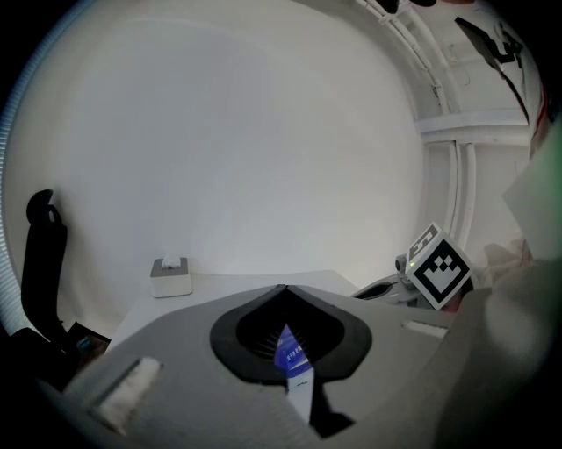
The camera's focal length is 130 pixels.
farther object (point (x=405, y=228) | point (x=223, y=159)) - Point (x=405, y=228).
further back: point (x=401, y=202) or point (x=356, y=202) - Point (x=401, y=202).
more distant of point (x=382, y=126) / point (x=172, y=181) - Point (x=382, y=126).
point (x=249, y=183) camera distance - 43 centimeters.
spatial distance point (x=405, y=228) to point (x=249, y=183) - 121 centimeters.
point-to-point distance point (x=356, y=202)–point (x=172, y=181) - 76 centimeters.
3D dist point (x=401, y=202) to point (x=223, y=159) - 113 centimeters.
